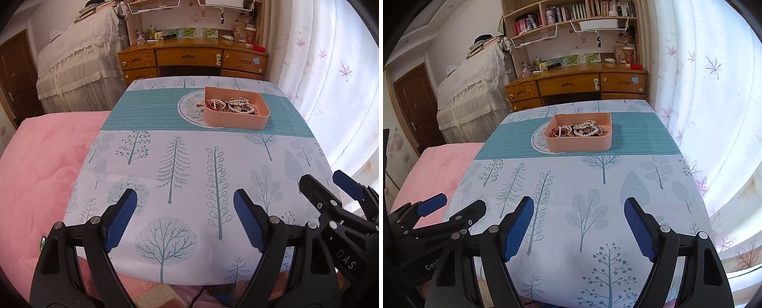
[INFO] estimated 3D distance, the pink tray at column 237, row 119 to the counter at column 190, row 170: 17.1 cm
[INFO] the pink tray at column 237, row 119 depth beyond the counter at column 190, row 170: 4.7 cm
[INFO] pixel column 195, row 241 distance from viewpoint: 20.0 cm
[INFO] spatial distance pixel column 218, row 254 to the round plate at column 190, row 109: 37.1 cm
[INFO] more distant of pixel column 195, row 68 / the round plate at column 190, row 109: pixel column 195, row 68
